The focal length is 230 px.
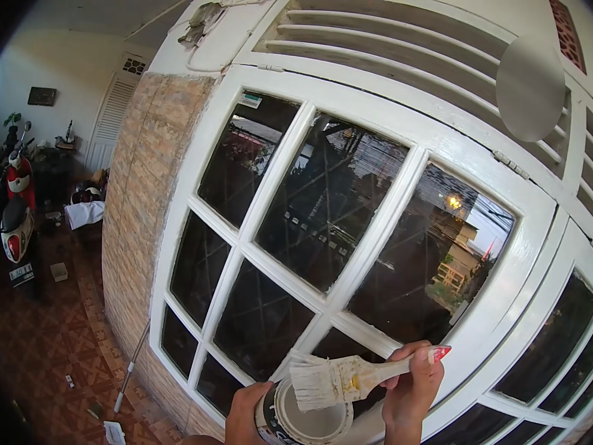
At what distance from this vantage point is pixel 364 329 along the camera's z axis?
0.389 metres

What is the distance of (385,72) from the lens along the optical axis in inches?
16.81

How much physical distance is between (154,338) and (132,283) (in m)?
0.290

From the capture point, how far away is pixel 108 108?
2.225 metres

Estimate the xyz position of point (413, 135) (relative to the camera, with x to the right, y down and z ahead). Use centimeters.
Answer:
(20.9, -15.9, 35.2)

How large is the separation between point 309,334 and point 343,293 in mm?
118

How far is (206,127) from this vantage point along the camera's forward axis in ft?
1.955

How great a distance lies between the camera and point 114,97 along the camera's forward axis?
211.7 centimetres

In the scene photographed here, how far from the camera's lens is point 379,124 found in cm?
37.8

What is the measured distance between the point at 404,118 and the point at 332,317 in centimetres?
40.6

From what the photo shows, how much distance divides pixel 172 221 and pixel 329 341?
93.4cm

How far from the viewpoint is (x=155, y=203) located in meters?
0.702

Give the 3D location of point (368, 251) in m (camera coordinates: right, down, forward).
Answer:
(0.127, 0.052, 0.388)

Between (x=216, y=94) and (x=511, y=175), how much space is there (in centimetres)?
77.3

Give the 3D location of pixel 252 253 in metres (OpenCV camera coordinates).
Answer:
(-0.099, 0.070, 0.503)

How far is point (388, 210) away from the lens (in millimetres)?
373

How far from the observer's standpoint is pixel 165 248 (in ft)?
2.280
